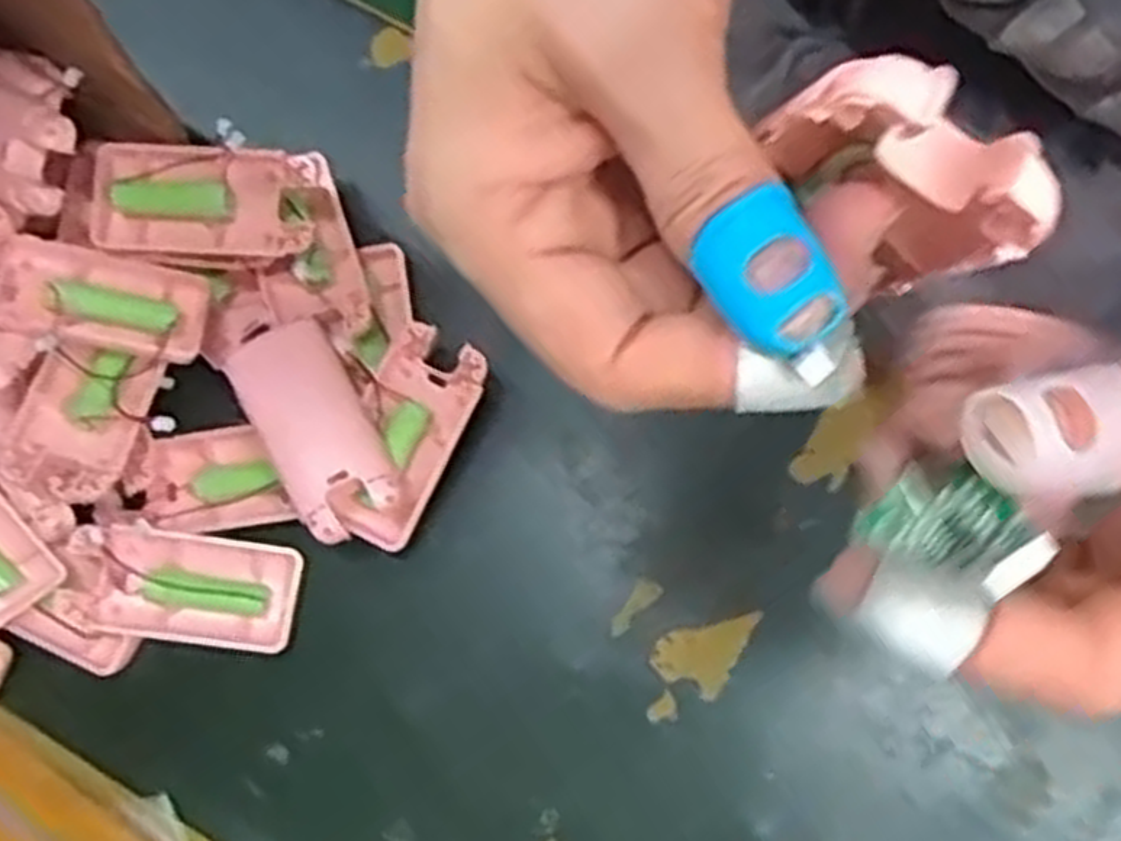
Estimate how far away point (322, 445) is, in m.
0.468
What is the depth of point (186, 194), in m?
0.470
